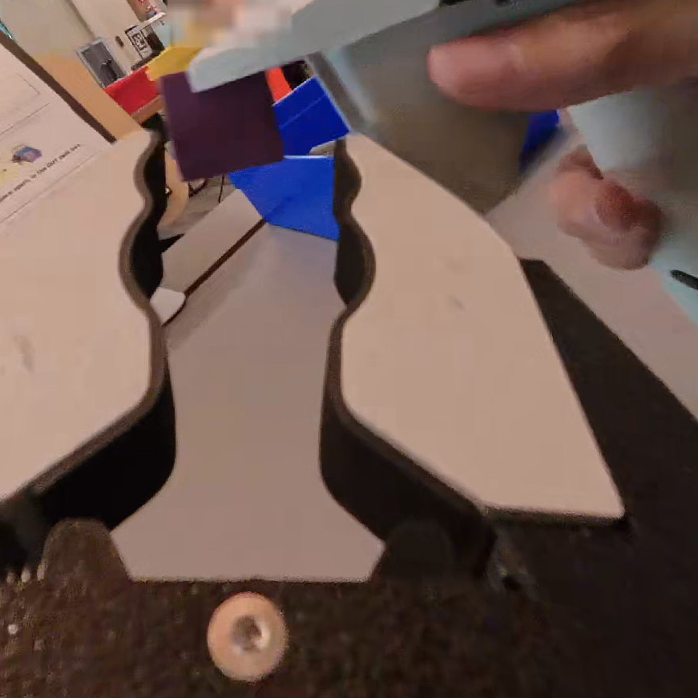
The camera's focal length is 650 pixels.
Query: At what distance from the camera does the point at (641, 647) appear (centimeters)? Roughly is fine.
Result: It's about 6 centimeters away.
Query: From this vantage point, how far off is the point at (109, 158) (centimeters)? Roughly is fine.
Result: 10 centimeters, roughly.
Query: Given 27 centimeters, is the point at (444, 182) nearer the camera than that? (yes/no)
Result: Yes.
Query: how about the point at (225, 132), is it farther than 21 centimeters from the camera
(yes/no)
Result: No.
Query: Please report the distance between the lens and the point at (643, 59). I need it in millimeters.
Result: Close to 120 millimeters.
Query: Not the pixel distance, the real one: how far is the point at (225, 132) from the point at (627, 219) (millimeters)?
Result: That's roughly 95 millimeters.
